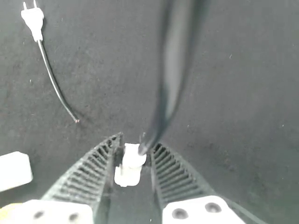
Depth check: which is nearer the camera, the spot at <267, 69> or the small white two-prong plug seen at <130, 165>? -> the small white two-prong plug seen at <130, 165>
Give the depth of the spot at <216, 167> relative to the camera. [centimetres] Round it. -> 22 centimetres
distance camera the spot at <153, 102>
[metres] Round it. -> 0.24 metres
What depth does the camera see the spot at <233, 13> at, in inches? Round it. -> 11 inches
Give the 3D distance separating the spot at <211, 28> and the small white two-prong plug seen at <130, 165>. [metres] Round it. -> 0.22 metres
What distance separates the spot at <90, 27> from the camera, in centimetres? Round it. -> 27 centimetres
